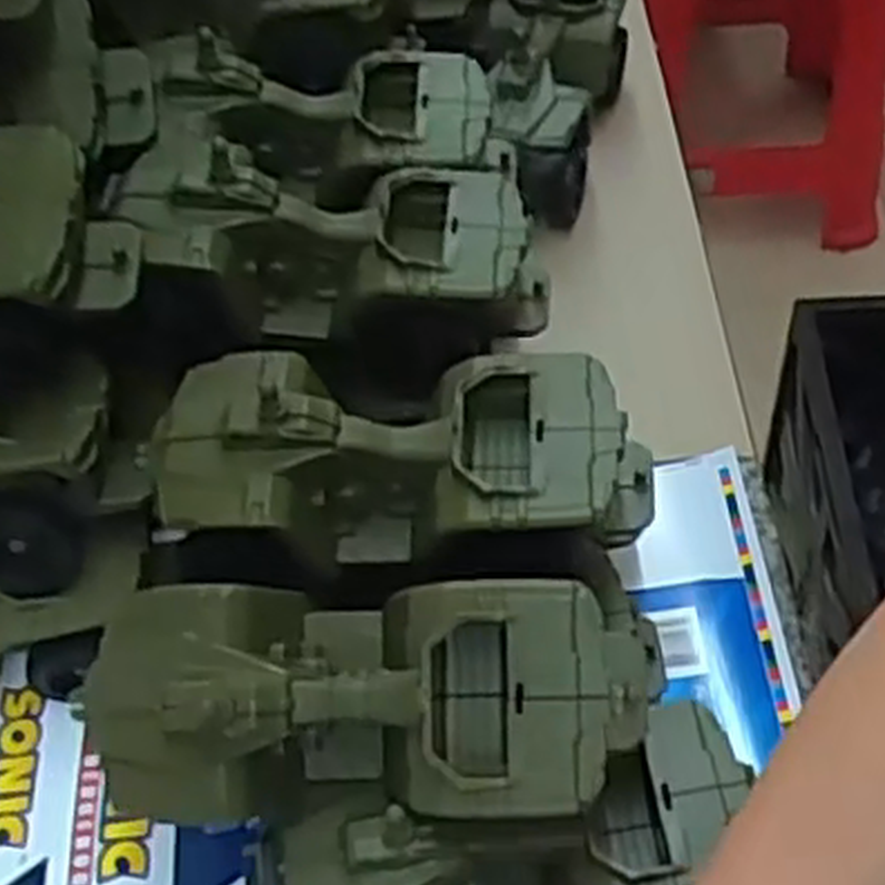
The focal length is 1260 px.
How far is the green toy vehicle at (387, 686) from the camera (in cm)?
44.1
